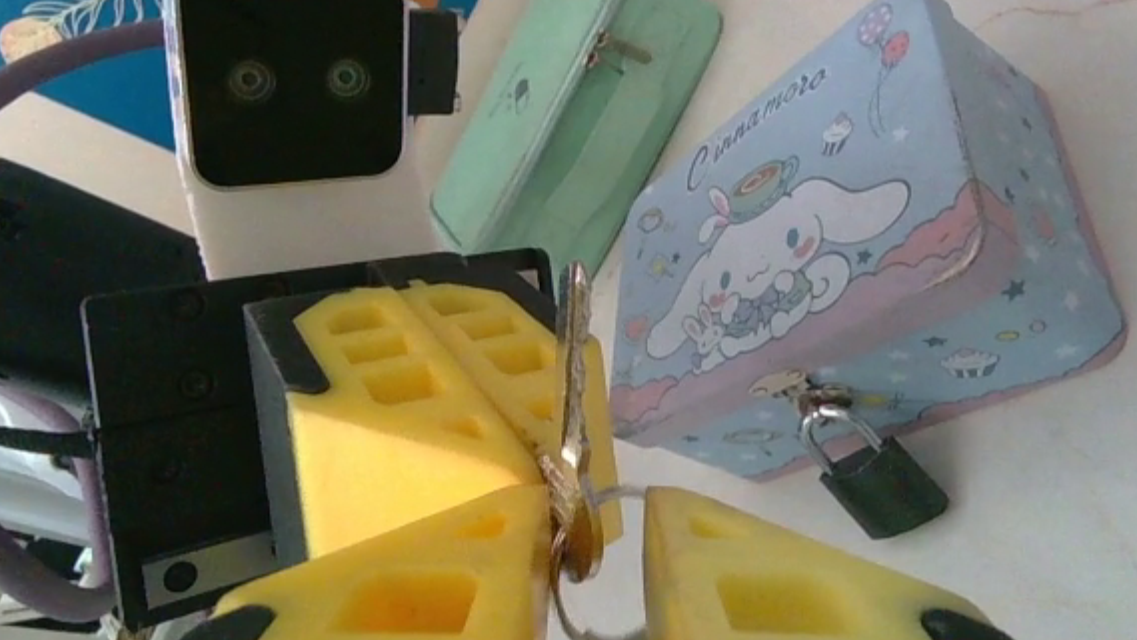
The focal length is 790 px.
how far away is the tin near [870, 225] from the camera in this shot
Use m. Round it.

0.24 metres.

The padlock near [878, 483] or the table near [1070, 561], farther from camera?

Probably the padlock.

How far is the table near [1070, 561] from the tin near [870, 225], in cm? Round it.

It comes to 11 centimetres.

